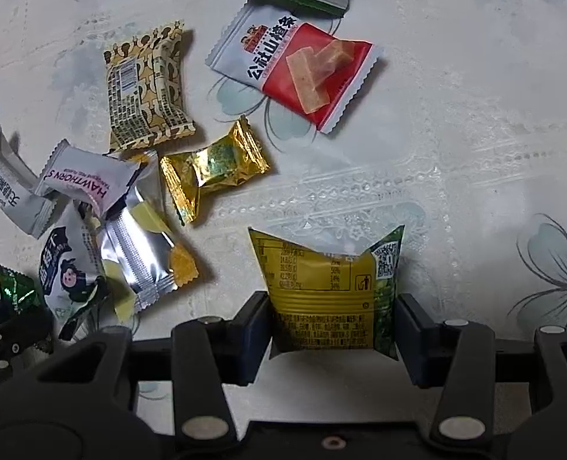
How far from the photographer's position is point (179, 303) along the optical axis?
0.21 metres

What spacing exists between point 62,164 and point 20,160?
0.06 metres

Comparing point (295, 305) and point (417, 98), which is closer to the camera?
point (295, 305)

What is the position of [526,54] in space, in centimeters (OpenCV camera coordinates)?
(12.0, -8.7, 17.9)

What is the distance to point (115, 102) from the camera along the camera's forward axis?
0.690ft

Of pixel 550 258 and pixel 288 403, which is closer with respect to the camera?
pixel 550 258

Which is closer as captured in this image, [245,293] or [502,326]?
[502,326]

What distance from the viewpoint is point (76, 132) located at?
23.6cm

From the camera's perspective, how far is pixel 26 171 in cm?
23.8

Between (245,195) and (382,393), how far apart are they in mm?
114

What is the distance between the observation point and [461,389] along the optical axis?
67 millimetres

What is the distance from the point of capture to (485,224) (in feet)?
0.60

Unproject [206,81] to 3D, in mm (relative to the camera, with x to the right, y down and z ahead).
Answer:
(-42, -77, 218)

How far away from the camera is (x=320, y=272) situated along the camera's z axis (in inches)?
5.25

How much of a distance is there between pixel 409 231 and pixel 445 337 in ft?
0.31

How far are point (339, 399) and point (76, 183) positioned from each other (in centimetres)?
16.7

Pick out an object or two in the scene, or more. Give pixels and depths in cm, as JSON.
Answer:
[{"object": "red-white packet", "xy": [296, 69], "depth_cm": 19.5}, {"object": "yellow-green packet", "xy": [328, 286], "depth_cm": 13.3}, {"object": "gold candy", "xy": [214, 169], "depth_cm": 19.6}, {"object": "desk", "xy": [531, 76], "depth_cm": 17.8}]

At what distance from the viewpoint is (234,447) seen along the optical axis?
5.6 cm
